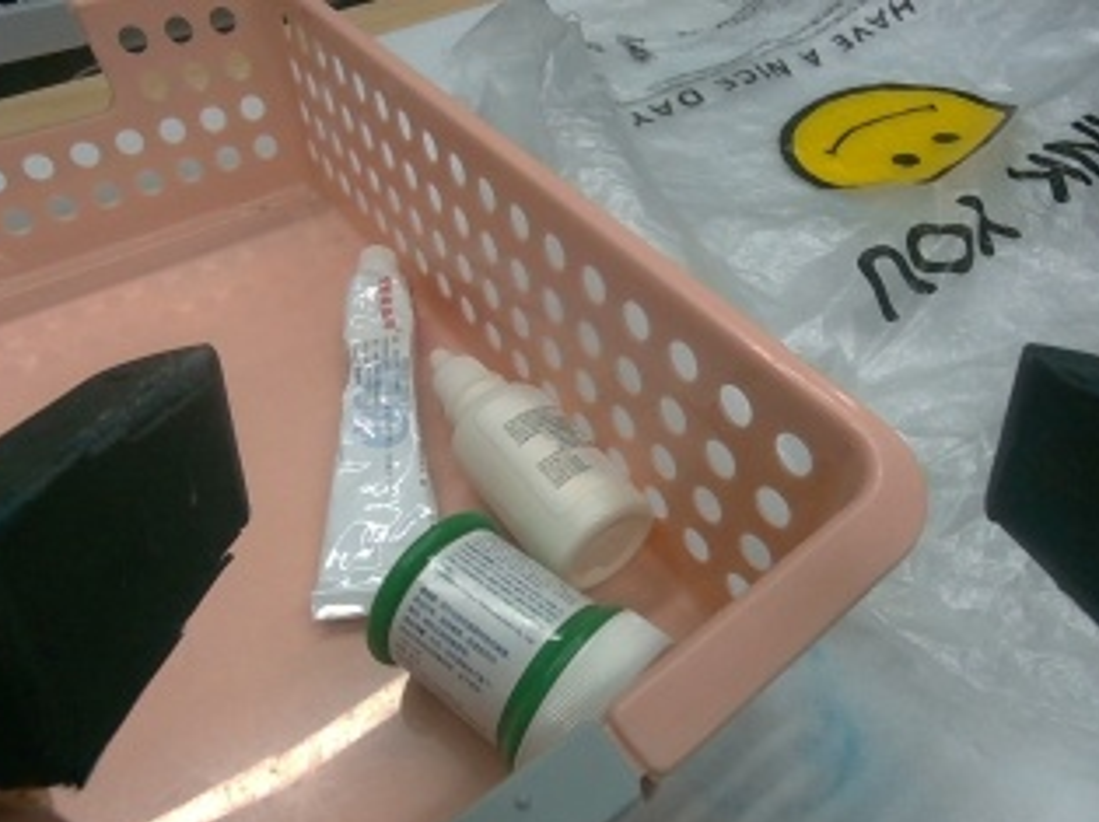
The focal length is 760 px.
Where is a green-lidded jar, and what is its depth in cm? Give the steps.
Pixel: (530, 655)
Opposite edges: (453, 704), (554, 574)
Span in the image = √((554 − 453)² + (704 − 574)²) = 165 px
Physical span ≈ 3.2 cm
Distance = focal length × physical span ÷ span in the image = 760 × 3.2 ÷ 165 = 14.7 cm
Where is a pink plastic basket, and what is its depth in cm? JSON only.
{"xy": [138, 232], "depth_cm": 28.4}
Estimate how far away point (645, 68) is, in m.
0.385
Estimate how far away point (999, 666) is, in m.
0.182
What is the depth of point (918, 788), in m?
0.164
